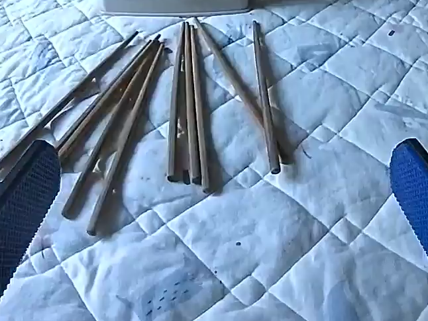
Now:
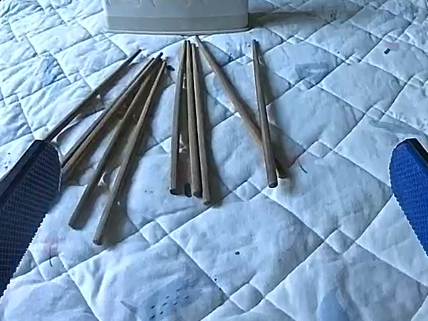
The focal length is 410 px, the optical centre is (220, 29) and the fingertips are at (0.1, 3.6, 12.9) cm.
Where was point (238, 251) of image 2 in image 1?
[239, 242]
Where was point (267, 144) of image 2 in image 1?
[269, 128]
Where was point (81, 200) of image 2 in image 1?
[75, 188]
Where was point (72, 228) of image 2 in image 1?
[65, 218]
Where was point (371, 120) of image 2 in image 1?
[376, 103]
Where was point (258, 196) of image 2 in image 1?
[260, 182]
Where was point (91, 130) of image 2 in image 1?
[85, 114]
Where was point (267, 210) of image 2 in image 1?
[269, 198]
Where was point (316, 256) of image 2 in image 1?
[321, 246]
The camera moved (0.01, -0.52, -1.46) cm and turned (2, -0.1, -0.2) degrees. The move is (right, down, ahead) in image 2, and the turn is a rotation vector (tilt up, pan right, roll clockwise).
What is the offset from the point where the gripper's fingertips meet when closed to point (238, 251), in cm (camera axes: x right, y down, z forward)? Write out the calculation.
Match in image 1: (239, 242)
Lens distortion: too large to triangulate
Estimated depth ≈ 23.7 cm
Right of the camera ≈ 1.1 cm
Down from the camera ≈ 14.4 cm
Offset = (right, down, depth) - fingertips = (1.1, 14.4, 23.7) - (0.1, 3.6, 12.9) = (1.0, 10.8, 10.8) cm
If I closed now, would that point be between the fingertips? no
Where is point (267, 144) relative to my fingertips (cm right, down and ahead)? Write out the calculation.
Match in image 1: (269, 128)
Lens distortion: small
Without the rotation = (269, 128) rotated by (-2, 0.1, 0.2) degrees = (270, 143)
Parallax in x = 270 - 267 = 3 px, too small to triangulate
Estimated depth ≈ 32.5 cm
Right of the camera ≈ 3.8 cm
Down from the camera ≈ 9.4 cm
Offset = (right, down, depth) - fingertips = (3.8, 9.4, 32.5) - (0.1, 3.6, 12.9) = (3.7, 5.8, 19.6) cm
If I closed now, would that point be between the fingertips? no
